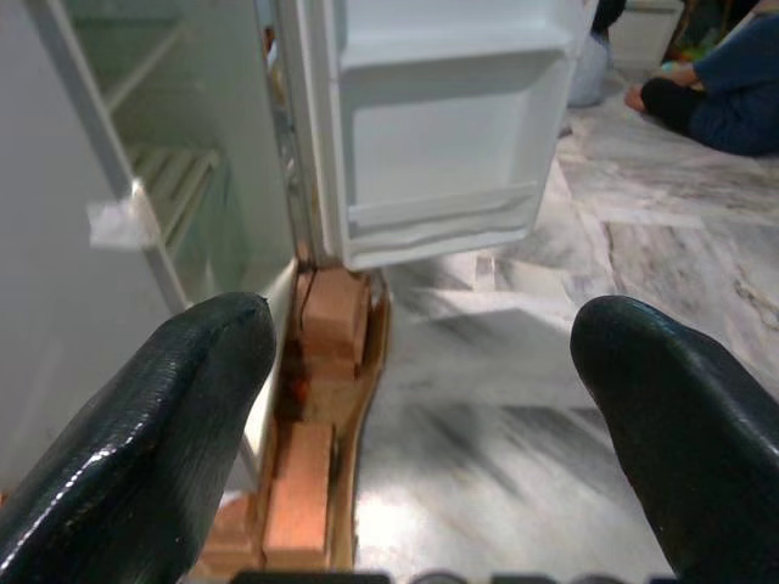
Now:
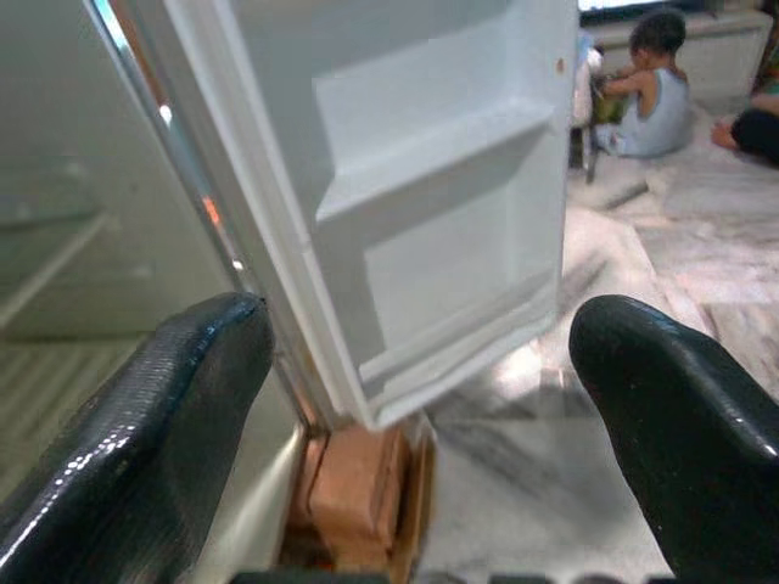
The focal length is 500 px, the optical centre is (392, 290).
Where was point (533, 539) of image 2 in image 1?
[467, 370]
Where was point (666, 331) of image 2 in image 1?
on the gripper
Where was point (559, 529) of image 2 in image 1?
[486, 364]
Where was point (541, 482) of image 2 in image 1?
[474, 333]
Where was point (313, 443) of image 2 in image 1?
[302, 277]
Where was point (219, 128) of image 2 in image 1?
out of view
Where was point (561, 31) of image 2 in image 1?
out of view
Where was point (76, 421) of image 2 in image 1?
on the gripper
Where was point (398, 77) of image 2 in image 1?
out of view
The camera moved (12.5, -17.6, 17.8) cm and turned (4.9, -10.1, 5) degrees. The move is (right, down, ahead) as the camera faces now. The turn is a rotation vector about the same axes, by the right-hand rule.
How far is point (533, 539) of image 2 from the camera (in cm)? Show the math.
Same point in image 1: (467, 370)
Lens distortion: small
Corrected for the turn = (467, 370) rotated by (-4.9, 10.1, -5) degrees = (572, 408)
Parallax in y = 408 − 539 = -131 px
Pixels from centre = 408 − 290 = 118 px
Depth = (focal length × move down − pixels from centre × move ahead) / parallax = (500 × (-17.6) − 118 × 17.8) / (-131) = (-8800 − 2100.4) / (-131) = -10900.4 / (-131) = 83.2 cm
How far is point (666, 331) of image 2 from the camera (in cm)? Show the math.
Same point in image 1: it moves with the camera, so can't triangulate
Depth ≈ 8.1 cm
